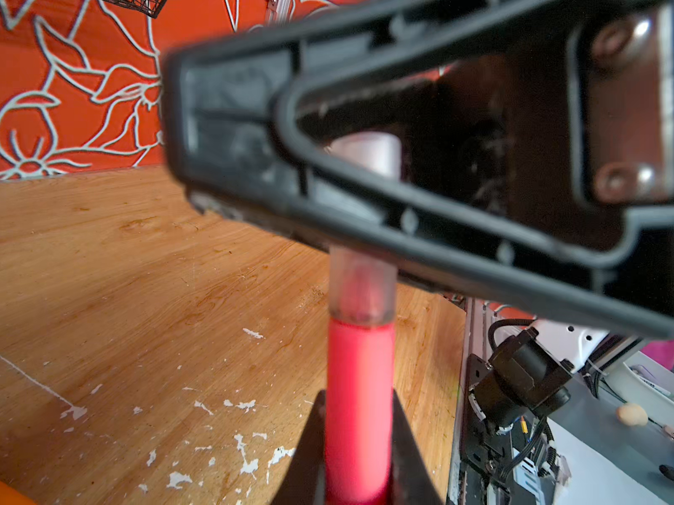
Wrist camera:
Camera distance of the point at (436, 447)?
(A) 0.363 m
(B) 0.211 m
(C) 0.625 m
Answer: (A) 0.363 m
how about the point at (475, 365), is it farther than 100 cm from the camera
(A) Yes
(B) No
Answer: (B) No
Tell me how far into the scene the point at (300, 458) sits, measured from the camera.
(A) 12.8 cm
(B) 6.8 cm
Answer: (B) 6.8 cm
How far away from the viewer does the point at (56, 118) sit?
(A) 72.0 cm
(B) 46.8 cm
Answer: (B) 46.8 cm
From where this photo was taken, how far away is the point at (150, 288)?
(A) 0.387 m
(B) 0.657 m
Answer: (A) 0.387 m
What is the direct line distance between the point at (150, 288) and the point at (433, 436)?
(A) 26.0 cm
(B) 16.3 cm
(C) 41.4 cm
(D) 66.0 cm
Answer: (C) 41.4 cm
